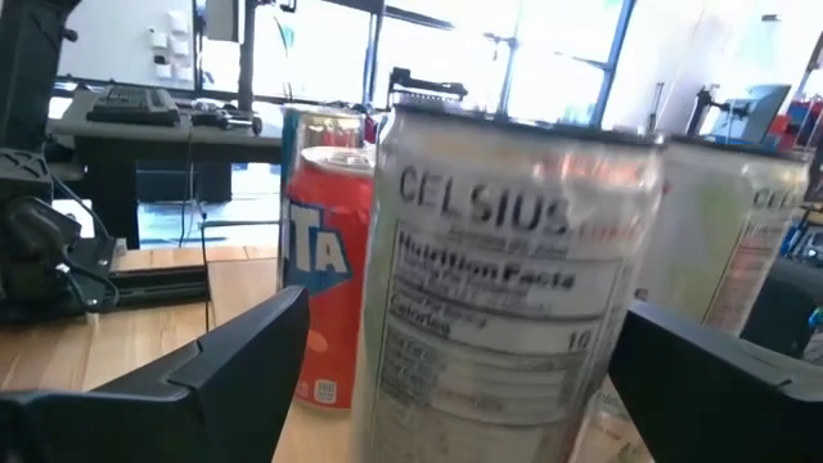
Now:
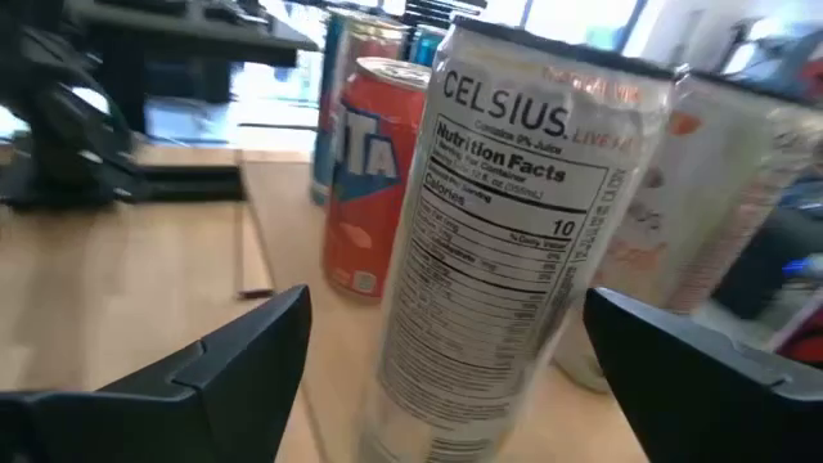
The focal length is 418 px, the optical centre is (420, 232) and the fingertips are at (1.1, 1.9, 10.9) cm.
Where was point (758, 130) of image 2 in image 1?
[736, 190]
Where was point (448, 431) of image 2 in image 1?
out of view
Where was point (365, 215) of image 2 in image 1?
[318, 315]
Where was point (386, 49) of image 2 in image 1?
[344, 138]
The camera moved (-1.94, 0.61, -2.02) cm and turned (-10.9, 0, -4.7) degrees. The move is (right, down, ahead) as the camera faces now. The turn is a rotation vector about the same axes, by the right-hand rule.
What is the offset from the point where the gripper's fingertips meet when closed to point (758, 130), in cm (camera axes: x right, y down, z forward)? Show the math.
In image 1: (736, 190)
Lens distortion: small
Without the rotation = (736, 190) rotated by (10.9, 0, 4.7) degrees = (752, 135)
Disparity in x = 752 - 758 = -6 px, too small to triangulate
Depth ≈ 14.6 cm
Right of the camera ≈ 12.0 cm
Down from the camera ≈ -3.6 cm
From the fingertips = (right, down, depth) - fingertips = (12.0, -3.6, 14.6) - (1.1, 1.9, 10.9) = (10.9, -5.5, 3.7) cm
If I closed now, would that point be between the fingertips? no
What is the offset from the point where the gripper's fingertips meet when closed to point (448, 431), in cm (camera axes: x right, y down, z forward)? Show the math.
In image 1: out of view, so can't triangulate
Depth ≈ 12.1 cm
Right of the camera = (x - centre x) · depth / focal length = (448 - 420) · 12.1 / 418 = 0.8 cm
Down from the camera = (y - centre y) · depth / focal length = (431 - 232) · 12.1 / 418 = 5.8 cm
From the fingertips = (right, down, depth) - fingertips = (0.8, 5.8, 12.1) - (1.1, 1.9, 10.9) = (-0.3, 3.9, 1.2) cm
If I closed now, would that point be between the fingertips? no
